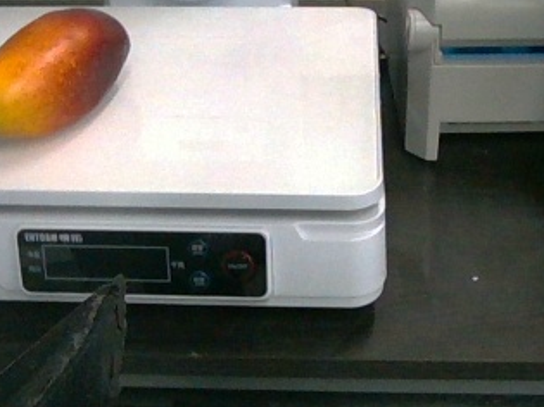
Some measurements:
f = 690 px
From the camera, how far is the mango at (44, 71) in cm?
about 38.6 cm
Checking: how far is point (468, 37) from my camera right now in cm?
about 47.1 cm
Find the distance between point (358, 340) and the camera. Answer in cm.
about 39.2 cm
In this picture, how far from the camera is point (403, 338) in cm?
about 39.2 cm
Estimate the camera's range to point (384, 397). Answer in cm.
about 39.0 cm
